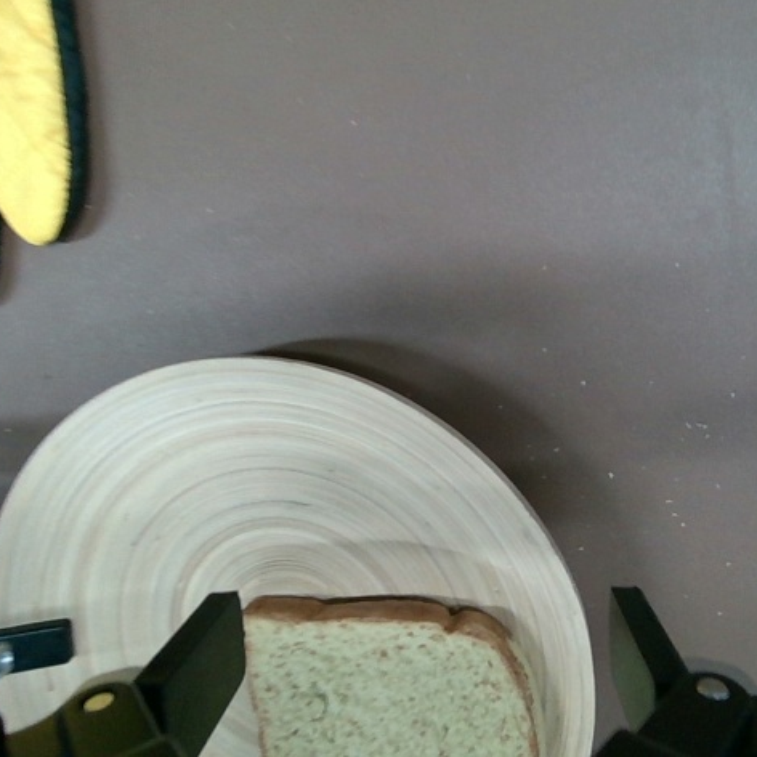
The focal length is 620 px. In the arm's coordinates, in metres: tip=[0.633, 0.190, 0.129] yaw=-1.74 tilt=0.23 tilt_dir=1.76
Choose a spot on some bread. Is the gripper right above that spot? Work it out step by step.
Bread: pixel (384, 684)
Spot straight below the gripper: (489, 473)
Error right in the image: about -0.050 m
Error up in the image: about -0.109 m
Image right, in the arm's axes = (cos(yaw), sin(yaw)) = (cos(-1.74), sin(-1.74)) = (-0.168, -0.986)
Image up, in the arm's axes = (-sin(yaw), cos(yaw)) = (0.986, -0.168)
Move = error right * image right + error up * image up = -0.050 * (-0.168, -0.986) + (-0.109) * (0.986, -0.168) = (-0.099, 0.068) m
New position = tip + move = (0.633, 0.190) + (-0.099, 0.068) = (0.534, 0.258) m
Length of the move = sqrt((-0.099)^2 + 0.068^2) = 0.120 m
Lined up (within 0.02 m)? 0.120 >= 0.02, so no
